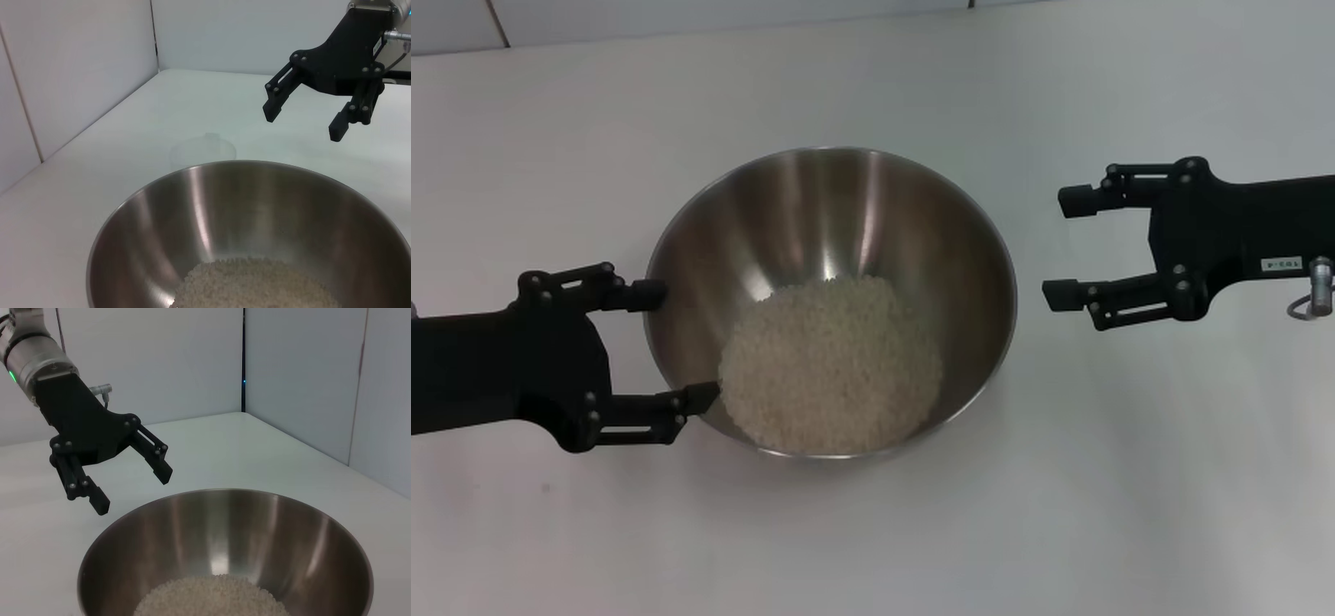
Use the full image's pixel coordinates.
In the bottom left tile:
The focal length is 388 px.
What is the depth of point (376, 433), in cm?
59.3
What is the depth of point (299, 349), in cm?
73.0
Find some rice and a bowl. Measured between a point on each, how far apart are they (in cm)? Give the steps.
Rice: pixel (212, 597), depth ≈ 37.2 cm
Bowl: pixel (257, 527), depth ≈ 40.4 cm
Gap in the image plane ≈ 7.7 cm
Depth gap = 40.4 - 37.2 = 3.2 cm
Straight-line distance = √(gap in the image plane² + depth gap²) = √(7.7² + 3.2²) = 8.3 cm
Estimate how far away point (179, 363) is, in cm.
87.9
